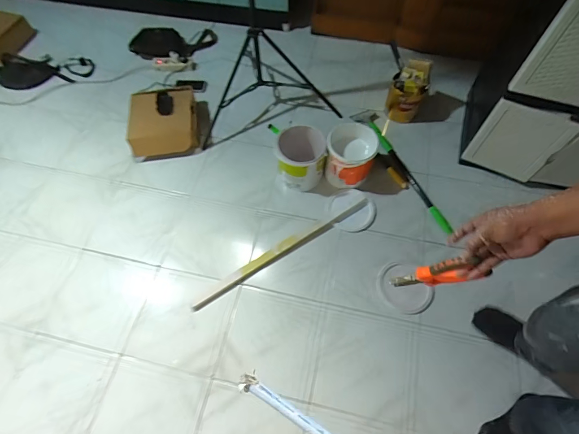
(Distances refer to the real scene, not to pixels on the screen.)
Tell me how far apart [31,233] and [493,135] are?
6.105ft

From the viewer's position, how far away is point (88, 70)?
1.825 metres

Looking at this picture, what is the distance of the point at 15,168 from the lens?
5.047 ft

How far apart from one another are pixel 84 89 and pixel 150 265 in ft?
3.585

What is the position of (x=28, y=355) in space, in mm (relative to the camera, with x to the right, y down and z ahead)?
(-863, 459, 1140)

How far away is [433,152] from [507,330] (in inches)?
31.08

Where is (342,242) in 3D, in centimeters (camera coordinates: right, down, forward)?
(19.9, 9.6, 128.5)

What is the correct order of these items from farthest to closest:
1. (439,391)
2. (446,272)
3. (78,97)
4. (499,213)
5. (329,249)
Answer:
1. (78,97)
2. (329,249)
3. (439,391)
4. (446,272)
5. (499,213)

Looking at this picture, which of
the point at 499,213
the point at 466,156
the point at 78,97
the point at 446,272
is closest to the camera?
the point at 499,213

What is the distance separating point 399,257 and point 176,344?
32.89 inches

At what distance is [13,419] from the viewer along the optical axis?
105.8 cm

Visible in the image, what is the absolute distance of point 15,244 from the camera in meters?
1.357

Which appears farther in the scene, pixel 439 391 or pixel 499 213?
pixel 439 391

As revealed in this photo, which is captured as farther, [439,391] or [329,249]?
[329,249]

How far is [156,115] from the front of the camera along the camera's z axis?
4.924ft

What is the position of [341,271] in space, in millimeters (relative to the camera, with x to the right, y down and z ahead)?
(188, 195, 1245)

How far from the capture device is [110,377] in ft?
3.581

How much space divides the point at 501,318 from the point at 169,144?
56.62 inches

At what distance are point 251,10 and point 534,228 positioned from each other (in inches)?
71.25

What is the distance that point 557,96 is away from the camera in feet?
3.610

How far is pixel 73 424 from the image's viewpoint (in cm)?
104.2

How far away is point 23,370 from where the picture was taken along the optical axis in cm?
112.4

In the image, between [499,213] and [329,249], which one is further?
[329,249]
